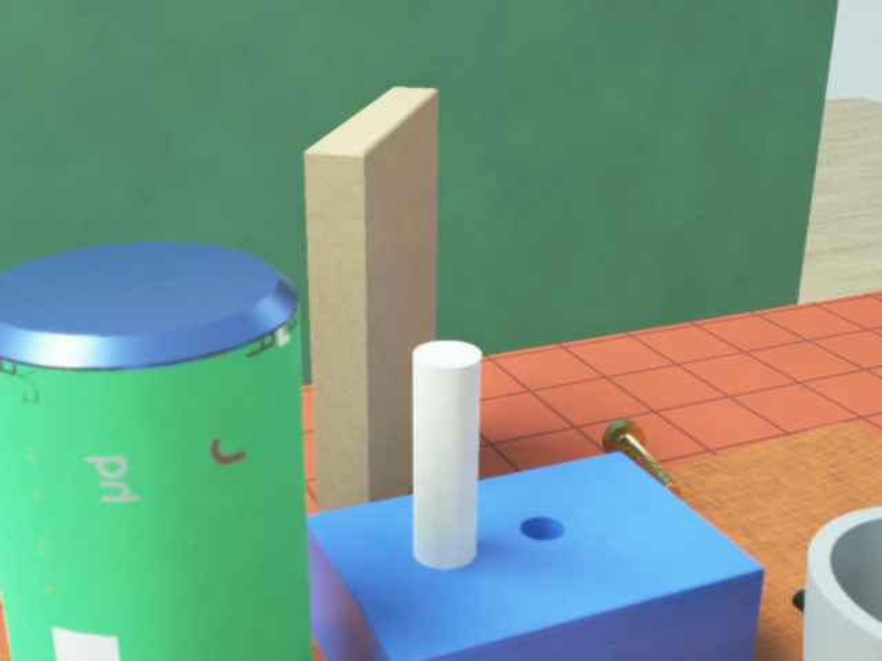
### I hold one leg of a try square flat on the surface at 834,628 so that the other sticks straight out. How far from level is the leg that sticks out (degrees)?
About 3 deg

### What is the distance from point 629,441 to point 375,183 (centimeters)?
About 15cm

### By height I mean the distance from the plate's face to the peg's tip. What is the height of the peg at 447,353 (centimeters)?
About 6cm

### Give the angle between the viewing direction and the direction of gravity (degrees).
About 69 deg

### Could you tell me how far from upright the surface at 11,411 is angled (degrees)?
About 0 deg

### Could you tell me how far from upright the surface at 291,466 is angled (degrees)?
About 0 deg

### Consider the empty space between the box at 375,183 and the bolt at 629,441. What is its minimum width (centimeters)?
About 6cm

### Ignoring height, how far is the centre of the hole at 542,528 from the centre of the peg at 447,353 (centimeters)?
About 3cm

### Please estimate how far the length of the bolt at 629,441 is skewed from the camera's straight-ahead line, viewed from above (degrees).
About 14 deg

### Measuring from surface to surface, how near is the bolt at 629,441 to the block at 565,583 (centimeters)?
About 3cm

